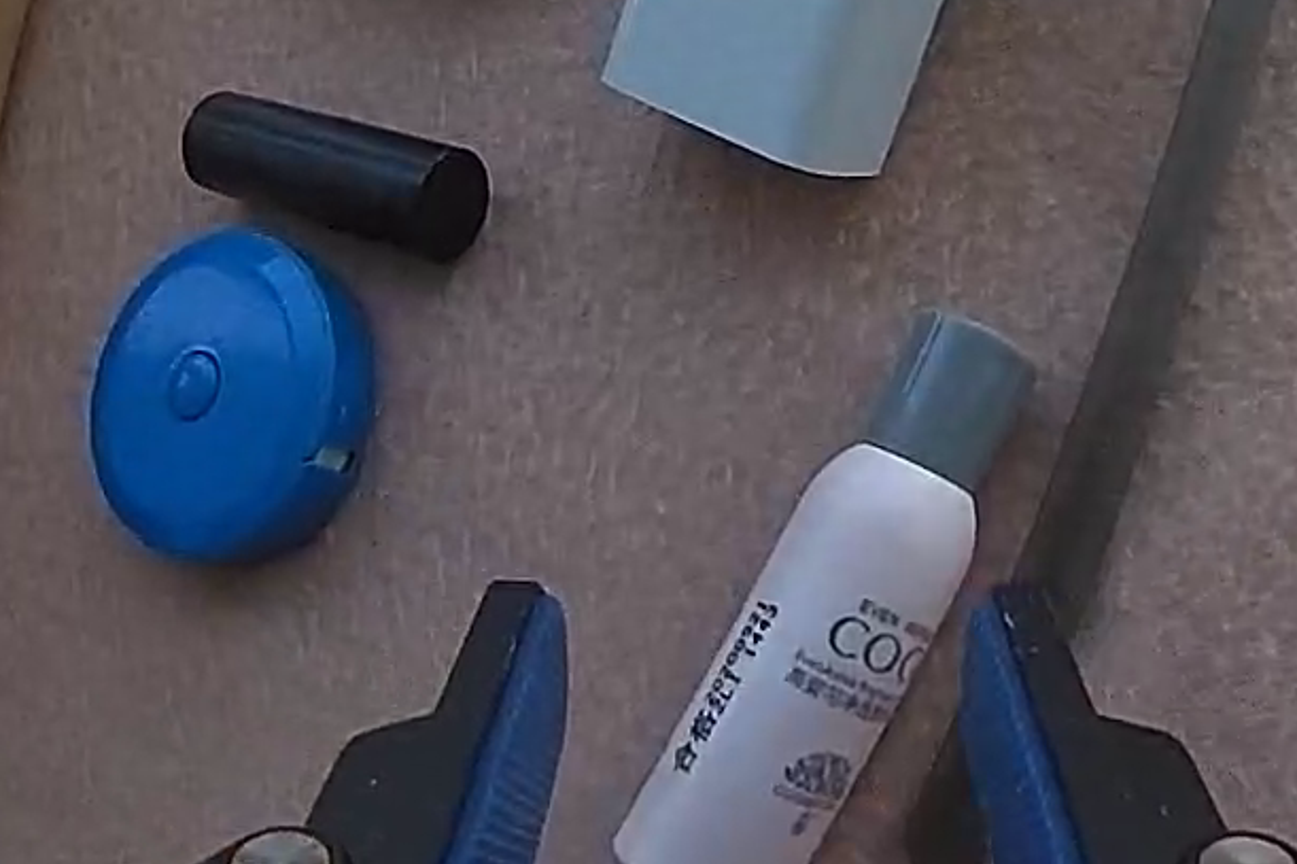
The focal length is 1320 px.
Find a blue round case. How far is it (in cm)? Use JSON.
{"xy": [230, 393], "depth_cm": 17.6}
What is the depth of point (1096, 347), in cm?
15.0
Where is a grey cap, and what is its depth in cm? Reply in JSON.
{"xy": [956, 398], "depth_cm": 14.3}
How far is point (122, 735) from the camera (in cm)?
18.1
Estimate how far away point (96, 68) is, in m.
0.229
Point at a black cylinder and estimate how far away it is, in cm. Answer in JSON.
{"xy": [334, 175], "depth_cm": 18.1}
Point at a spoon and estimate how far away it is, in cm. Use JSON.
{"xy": [1179, 164], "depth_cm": 15.5}
